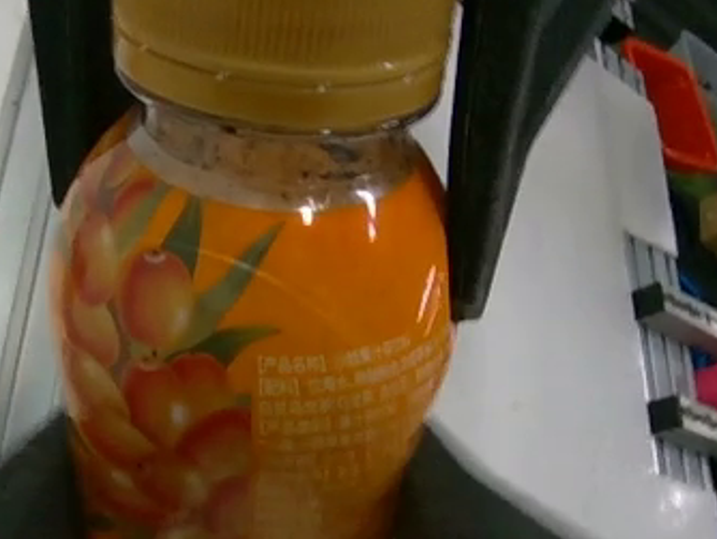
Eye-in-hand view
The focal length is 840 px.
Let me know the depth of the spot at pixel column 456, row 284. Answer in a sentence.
The distance from the camera to the spot at pixel column 456, row 284 is 0.116 m.
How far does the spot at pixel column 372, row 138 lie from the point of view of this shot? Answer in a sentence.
From where the picture was taken, the spot at pixel column 372, row 138 is about 0.094 m away.
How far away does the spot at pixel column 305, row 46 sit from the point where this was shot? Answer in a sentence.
Along the camera's viewing axis, the spot at pixel column 305, row 46 is 0.085 m out.
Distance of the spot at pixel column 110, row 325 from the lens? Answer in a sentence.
The camera depth at the spot at pixel column 110, row 325 is 0.098 m.
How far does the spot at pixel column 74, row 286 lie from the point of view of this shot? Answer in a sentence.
From where the picture was taken, the spot at pixel column 74, row 286 is about 0.100 m away.
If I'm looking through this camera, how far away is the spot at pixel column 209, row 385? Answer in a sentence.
From the lens, the spot at pixel column 209, row 385 is about 0.097 m away.
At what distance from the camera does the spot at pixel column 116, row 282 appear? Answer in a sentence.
The z-distance from the camera to the spot at pixel column 116, row 282 is 0.096 m.
